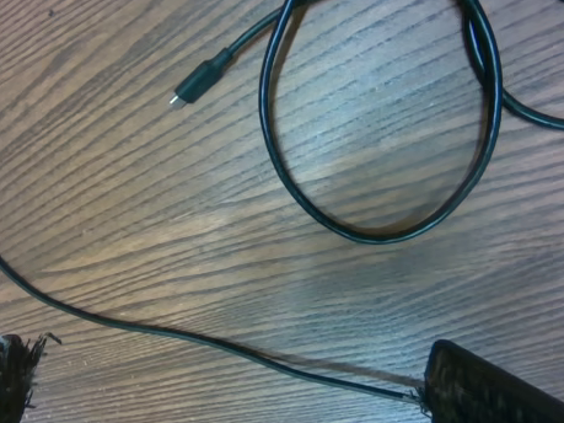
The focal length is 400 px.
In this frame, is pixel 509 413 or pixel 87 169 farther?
pixel 87 169

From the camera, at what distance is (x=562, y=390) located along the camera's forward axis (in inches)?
7.75

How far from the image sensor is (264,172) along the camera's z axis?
0.691 ft

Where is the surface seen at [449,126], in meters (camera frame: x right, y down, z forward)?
(0.076, -0.039, 0.192)

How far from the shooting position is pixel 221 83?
20.9 centimetres

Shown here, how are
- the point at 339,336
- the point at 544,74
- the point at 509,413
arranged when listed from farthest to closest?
the point at 339,336 > the point at 544,74 > the point at 509,413

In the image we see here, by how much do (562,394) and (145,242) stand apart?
22.0 cm

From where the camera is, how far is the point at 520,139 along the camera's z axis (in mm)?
188

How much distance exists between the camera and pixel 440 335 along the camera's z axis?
204mm

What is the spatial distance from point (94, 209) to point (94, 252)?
27mm

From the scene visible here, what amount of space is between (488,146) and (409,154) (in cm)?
3.2

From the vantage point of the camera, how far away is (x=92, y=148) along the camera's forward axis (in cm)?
22.8

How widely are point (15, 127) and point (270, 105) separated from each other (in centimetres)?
16.8

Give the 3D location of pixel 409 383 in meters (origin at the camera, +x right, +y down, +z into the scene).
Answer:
(0.064, 0.087, 0.209)

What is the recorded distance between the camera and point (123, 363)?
24.1 centimetres

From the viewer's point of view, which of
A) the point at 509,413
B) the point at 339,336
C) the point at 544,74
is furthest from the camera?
the point at 339,336

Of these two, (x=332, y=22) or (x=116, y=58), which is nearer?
(x=332, y=22)

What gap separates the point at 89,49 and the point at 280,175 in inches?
5.36

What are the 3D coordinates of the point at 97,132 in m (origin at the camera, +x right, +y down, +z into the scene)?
(-0.110, -0.047, 0.226)

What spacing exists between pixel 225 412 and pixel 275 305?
0.246 feet

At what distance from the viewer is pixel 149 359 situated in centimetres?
23.7

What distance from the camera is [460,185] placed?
0.194m
